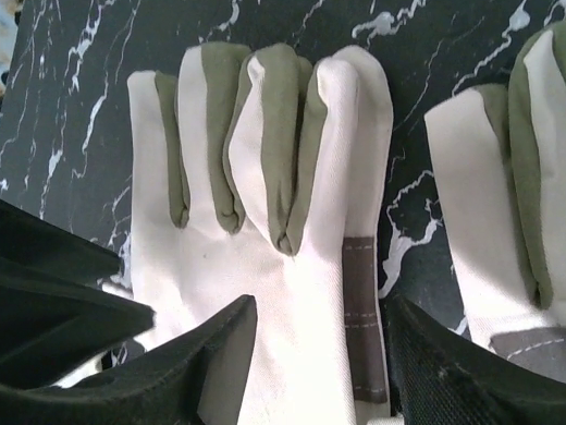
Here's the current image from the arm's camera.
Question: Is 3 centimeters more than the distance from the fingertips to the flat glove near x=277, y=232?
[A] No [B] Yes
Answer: A

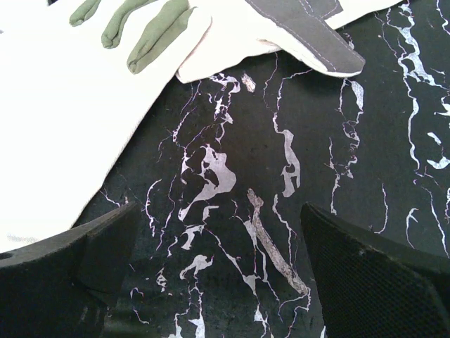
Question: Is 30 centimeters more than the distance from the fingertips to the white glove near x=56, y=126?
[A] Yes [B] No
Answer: A

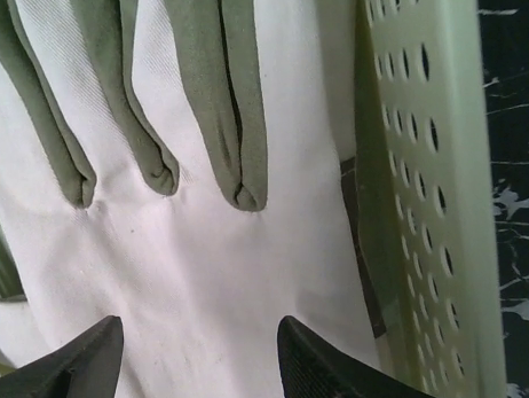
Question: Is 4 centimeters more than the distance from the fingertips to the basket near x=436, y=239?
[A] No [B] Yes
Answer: A

